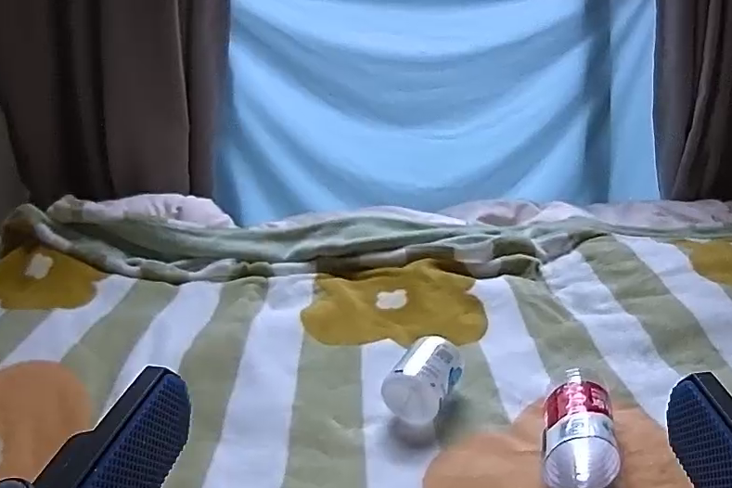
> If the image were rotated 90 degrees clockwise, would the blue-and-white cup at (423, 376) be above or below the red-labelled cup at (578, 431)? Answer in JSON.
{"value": "above"}
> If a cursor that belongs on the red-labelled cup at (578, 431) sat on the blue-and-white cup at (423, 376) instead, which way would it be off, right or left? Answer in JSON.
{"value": "left"}
